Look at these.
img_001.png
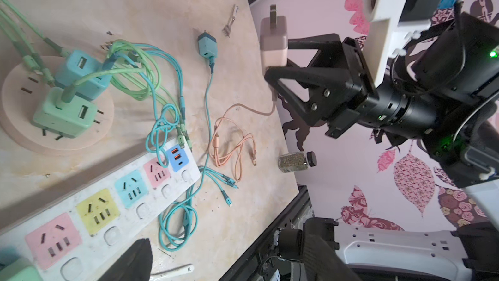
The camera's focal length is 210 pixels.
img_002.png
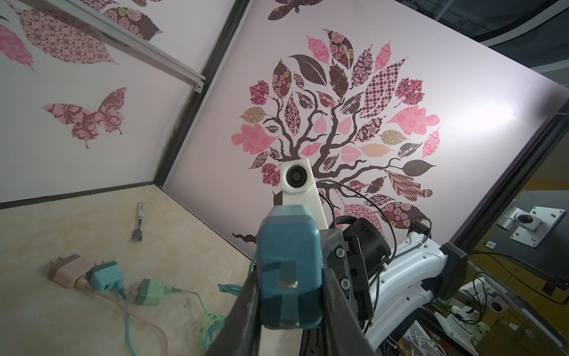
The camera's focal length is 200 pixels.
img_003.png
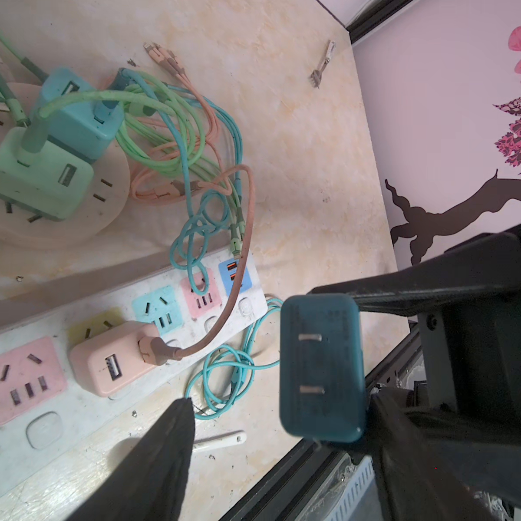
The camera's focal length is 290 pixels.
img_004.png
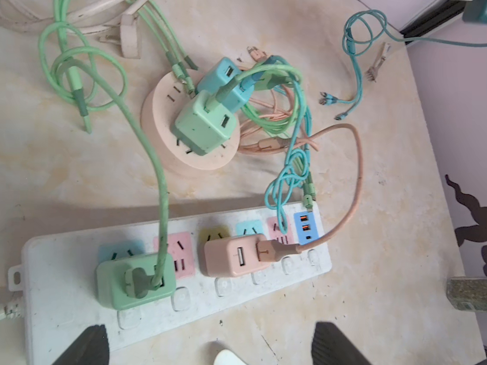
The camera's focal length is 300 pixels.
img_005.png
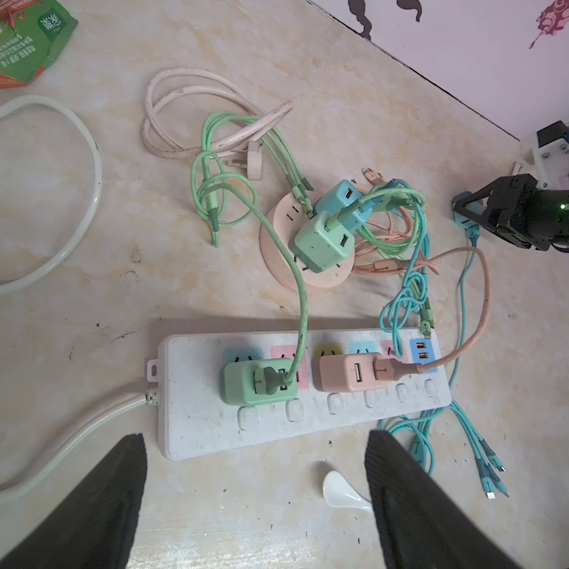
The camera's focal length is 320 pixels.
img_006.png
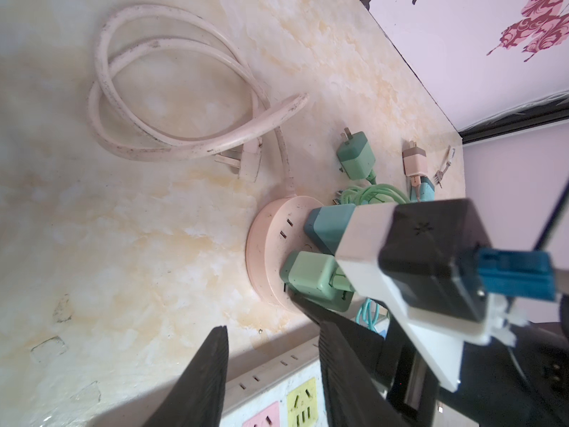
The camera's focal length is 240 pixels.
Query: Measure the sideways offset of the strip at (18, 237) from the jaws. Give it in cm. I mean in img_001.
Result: Left: 17.5 cm.
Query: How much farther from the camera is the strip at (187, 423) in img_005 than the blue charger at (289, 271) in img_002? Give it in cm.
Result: 13.7 cm.
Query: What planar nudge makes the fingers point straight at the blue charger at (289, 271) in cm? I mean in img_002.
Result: Right: 0.1 cm, up: 1.6 cm.
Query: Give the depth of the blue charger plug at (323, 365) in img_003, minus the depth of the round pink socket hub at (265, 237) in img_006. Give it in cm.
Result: -10.6 cm.
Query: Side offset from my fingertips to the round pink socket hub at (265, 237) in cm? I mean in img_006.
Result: Left: 0.4 cm.
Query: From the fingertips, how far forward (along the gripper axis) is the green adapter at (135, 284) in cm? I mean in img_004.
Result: Roughly 5.2 cm.
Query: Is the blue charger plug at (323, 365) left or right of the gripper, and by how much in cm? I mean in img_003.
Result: Right: 1.5 cm.
